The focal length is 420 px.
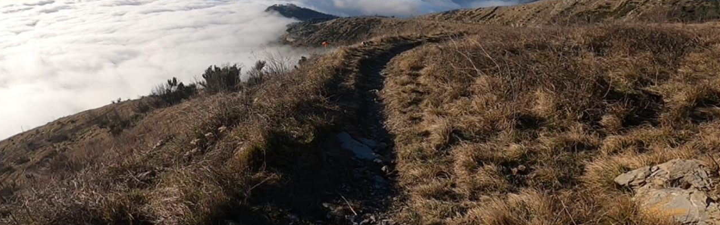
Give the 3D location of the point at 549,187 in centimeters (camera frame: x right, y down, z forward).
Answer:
(183, 73, 420)

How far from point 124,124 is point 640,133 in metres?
24.5

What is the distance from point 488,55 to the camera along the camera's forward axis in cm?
809

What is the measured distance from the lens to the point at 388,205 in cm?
454

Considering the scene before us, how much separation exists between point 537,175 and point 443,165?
1.05 meters

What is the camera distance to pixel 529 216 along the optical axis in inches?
139

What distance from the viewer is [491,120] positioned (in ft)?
19.5

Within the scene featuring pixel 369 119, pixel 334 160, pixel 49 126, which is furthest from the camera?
pixel 49 126

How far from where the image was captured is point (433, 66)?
914cm

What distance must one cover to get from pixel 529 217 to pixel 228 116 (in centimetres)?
486

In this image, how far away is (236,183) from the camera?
4518mm

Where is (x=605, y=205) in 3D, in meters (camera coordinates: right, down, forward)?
(1.96, 0.75, 3.49)

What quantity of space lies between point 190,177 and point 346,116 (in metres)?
3.16

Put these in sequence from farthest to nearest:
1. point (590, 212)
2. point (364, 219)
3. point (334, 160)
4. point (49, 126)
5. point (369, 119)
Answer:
point (49, 126)
point (369, 119)
point (334, 160)
point (364, 219)
point (590, 212)

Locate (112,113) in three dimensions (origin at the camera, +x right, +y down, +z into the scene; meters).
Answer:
(-17.55, 0.06, 29.23)

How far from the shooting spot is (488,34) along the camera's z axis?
12297 millimetres

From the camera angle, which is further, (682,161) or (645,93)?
(645,93)

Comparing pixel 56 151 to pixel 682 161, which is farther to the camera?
pixel 56 151

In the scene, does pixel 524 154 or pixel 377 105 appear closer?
pixel 524 154

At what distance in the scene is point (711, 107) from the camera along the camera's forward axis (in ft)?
17.8

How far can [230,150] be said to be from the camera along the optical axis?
5333mm

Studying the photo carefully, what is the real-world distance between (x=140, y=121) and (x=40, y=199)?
18478 mm

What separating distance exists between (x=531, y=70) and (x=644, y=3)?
28756mm
